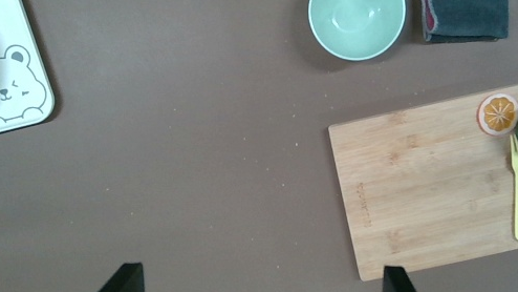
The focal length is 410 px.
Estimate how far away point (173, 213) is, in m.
0.598
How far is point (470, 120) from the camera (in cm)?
55.7
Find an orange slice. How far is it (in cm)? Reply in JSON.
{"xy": [499, 109], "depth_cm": 55.2}
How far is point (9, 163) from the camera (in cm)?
58.8
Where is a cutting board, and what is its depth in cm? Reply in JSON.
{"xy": [425, 179], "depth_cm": 57.2}
